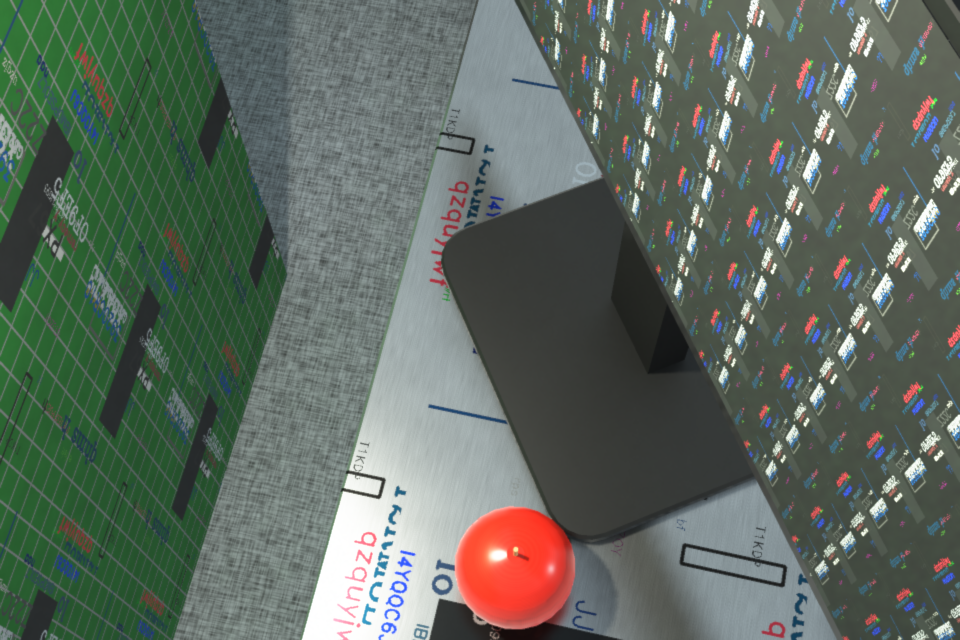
What's the range from the camera to point (x=803, y=191) (inches)? Use a full sentence.
Answer: The z-distance from the camera to point (x=803, y=191) is 19.0 inches.
Let me know the depth of the monitor at (x=765, y=278). Answer in inches. Use a full sentence.
Answer: The monitor at (x=765, y=278) appears at a camera distance of 21.6 inches.
How far off is point (x=486, y=556) from whoever took this picture (inches)? Use a full sentence.
Answer: From where the picture was taken, point (x=486, y=556) is about 29.1 inches away.
What depth would a depth sensor at the camera report for point (x=591, y=453) (inches)? Use a full sentence.
Answer: The distance between the lens and point (x=591, y=453) is 32.1 inches.
which of point (x=73, y=475) and point (x=608, y=633) does the camera see from farther away
Use a full sentence.
Answer: For point (x=73, y=475) versus point (x=608, y=633), the deeper object is point (x=73, y=475).
Length of the straight line joining point (x=591, y=453) and the monitor at (x=765, y=278) (inches)? Use a full sentence.
Answer: A straight line from point (x=591, y=453) to the monitor at (x=765, y=278) would be 11.3 inches long.
